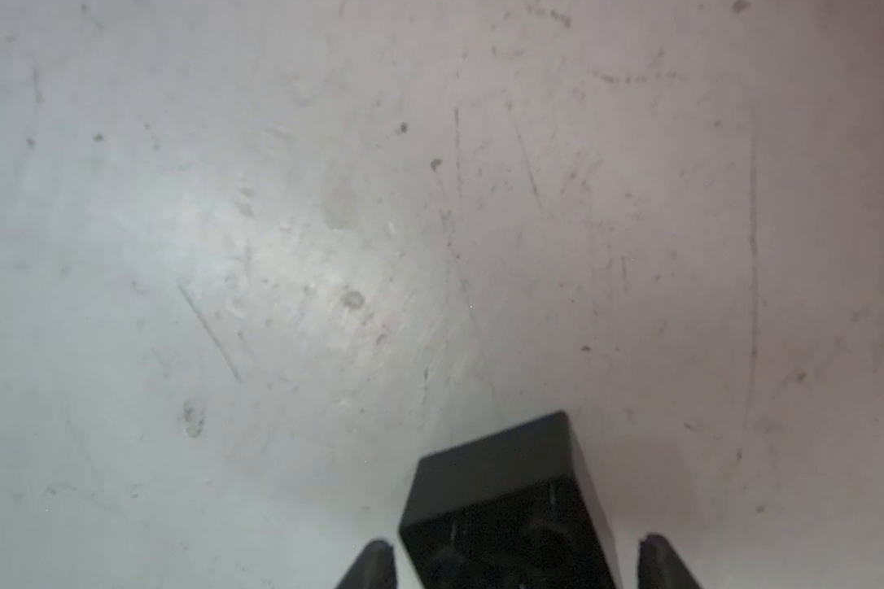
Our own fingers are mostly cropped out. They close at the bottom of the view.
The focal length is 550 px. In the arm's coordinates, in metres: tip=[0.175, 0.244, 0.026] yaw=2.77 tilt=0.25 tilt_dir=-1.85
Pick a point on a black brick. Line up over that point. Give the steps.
Black brick: pixel (509, 503)
Where the gripper would land: (526, 569)
Error right in the image ≈ -0.003 m
Error up in the image ≈ 0.013 m
Image right, in the arm's axes = (cos(yaw), sin(yaw)) = (cos(2.77), sin(2.77)) = (-0.932, 0.363)
Image up, in the arm's axes = (-sin(yaw), cos(yaw)) = (-0.363, -0.932)
Move = error right * image right + error up * image up = -0.003 * (-0.932, 0.363) + 0.013 * (-0.363, -0.932) = (-0.002, -0.013) m
Goal = tip + move = (0.175, 0.244) + (-0.002, -0.013) = (0.173, 0.231) m
Length of the move = sqrt((-0.002)^2 + (-0.013)^2) = 0.013 m
Lined up before the move (within 0.02 m)? 0.013 < 0.02, so yes
